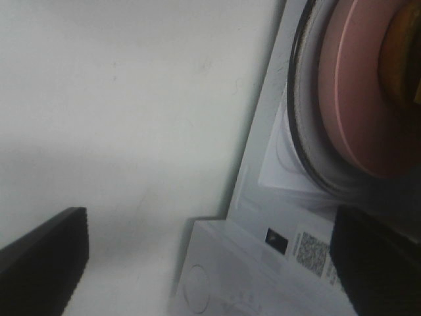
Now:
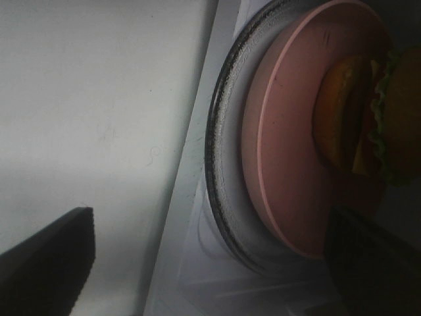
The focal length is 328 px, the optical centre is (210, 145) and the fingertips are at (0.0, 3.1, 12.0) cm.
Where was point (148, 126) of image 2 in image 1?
[235, 61]
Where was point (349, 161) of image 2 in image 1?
[412, 91]
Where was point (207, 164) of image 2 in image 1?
[289, 84]
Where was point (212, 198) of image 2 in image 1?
[290, 115]
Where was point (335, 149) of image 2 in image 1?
[400, 83]
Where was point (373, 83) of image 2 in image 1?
out of view
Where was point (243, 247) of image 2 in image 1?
[314, 165]
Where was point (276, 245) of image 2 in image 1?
[341, 172]
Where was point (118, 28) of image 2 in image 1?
out of view
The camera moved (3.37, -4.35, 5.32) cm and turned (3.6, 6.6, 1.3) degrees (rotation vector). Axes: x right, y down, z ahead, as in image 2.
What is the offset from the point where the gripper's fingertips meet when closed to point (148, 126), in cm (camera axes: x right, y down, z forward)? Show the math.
Same point in image 1: (235, 61)
Lens distortion: small
With the camera's turn undone = (235, 61) rotated by (-3.6, -6.6, -1.3) degrees = (195, 83)
Parallax in x = 195 - 148 = 47 px
Pixels from centre = 195 - 210 = -15 px
Depth = (focal length * move right - pixels from centre * move ahead) / parallax = (328 * 3.37 - (-15) * 5.32) / 47 = (1105.36 - (-79.8)) / 47 = 1185.16 / 47 = 25.2 cm
Right of the camera = (x - centre x) * depth / focal length = (148 - 210) * 25.2 / 328 = -4.8 cm
Down from the camera = (y - centre y) * depth / focal length = (126 - 145) * 25.2 / 328 = -1.5 cm
From the fingertips = (right, down, depth) - fingertips = (-4.8, -1.5, 25.2) - (0.0, 3.1, 12.0) = (-4.8, -4.6, 13.2) cm
Is that point where the fingertips would close? no
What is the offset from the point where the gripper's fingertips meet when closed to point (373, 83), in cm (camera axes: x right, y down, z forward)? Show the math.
Same point in image 1: out of view, so can't triangulate
Estimated depth: about 26.2 cm
Right of the camera = (x - centre x) * depth / focal length = (373 - 210) * 26.2 / 328 = 13.0 cm
Down from the camera = (y - centre y) * depth / focal length = (83 - 145) * 26.2 / 328 = -5.0 cm
From the fingertips = (right, down, depth) - fingertips = (13.0, -5.0, 26.2) - (0.0, 3.1, 12.0) = (13.0, -8.1, 14.2) cm
Is that point where the fingertips would close? no
